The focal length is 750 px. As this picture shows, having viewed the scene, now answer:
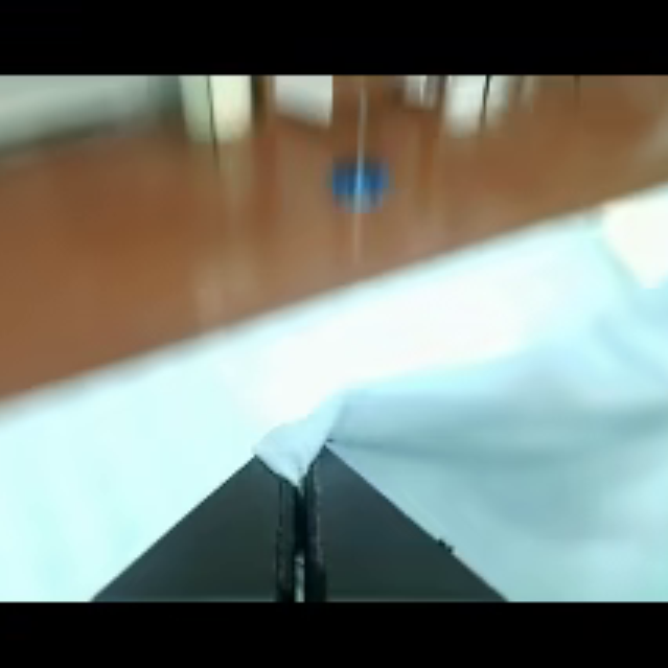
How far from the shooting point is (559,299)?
42.51 inches

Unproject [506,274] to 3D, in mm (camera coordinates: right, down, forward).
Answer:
(253, -87, 1117)

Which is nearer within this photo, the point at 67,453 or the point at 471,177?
the point at 67,453

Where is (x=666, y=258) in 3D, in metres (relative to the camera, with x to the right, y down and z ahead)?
(0.485, -0.110, 1.120)

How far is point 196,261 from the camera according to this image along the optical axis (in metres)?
1.11

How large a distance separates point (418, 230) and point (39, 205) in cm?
61.2

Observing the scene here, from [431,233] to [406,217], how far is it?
5.5 centimetres

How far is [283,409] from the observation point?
0.92m

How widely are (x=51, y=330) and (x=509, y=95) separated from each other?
1.01m

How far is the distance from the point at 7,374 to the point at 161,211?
15.27 inches

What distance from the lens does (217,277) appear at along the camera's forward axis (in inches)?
42.83

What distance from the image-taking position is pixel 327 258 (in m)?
1.13

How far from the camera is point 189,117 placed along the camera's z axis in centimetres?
142.6

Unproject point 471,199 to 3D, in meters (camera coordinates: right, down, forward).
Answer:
(0.226, -0.222, 1.252)

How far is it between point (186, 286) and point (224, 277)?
0.06 metres

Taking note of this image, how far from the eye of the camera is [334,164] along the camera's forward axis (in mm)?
1316

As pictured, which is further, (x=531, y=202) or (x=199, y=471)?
(x=531, y=202)

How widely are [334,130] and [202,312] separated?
54.0cm

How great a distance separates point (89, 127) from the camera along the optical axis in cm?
139.0

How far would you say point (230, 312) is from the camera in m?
1.04

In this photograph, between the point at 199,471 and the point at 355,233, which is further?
the point at 355,233
